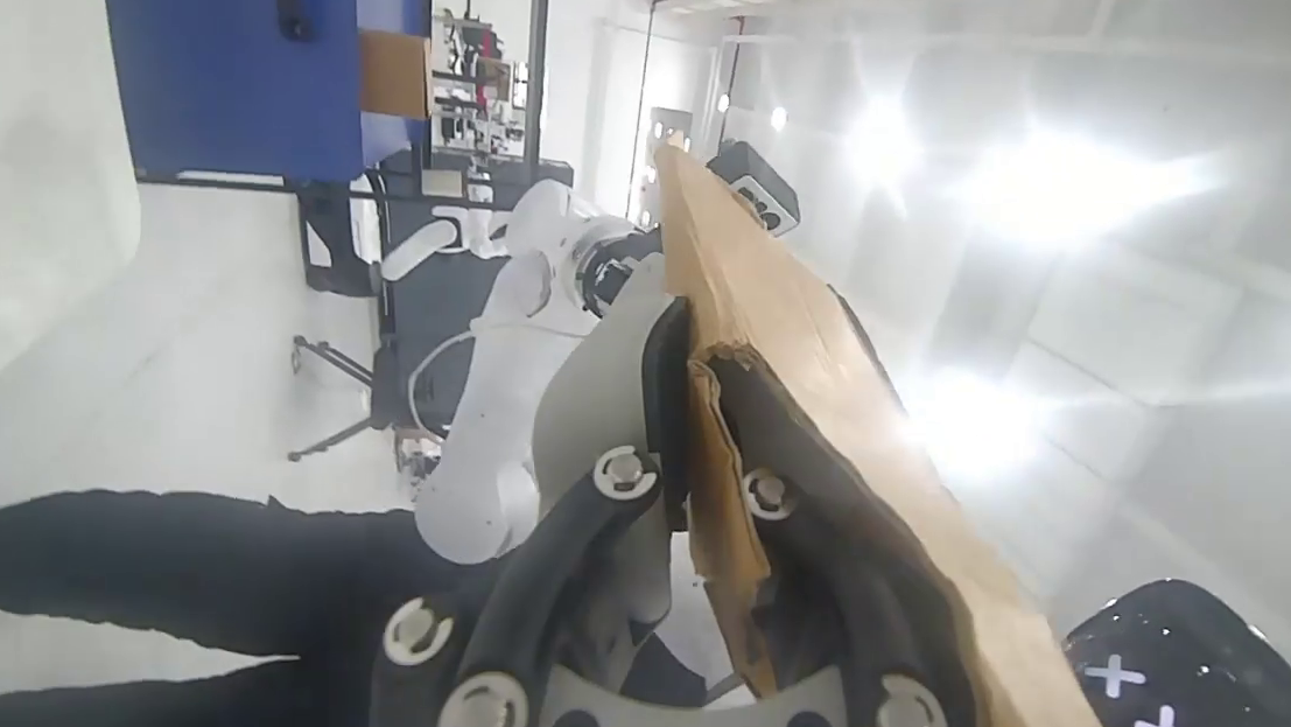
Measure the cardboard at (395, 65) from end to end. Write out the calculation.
True span ≈ 8.6 cm
Endpoints: (395, 32), (396, 115)
Span in the image = √((396 − 395)² + (115 − 32)²) = 83 px
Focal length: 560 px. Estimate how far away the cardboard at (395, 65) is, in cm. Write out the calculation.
Distance from the camera = focal length × true span / span in the image = 560 × 8.6 / 83 = 58.0 cm
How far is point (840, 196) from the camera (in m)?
6.76
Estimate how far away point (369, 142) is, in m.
0.61
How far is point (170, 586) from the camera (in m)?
0.71
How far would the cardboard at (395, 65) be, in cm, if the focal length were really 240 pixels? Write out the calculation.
Distance from the camera = focal length × true span / span in the image = 240 × 8.6 / 83 = 24.9 cm
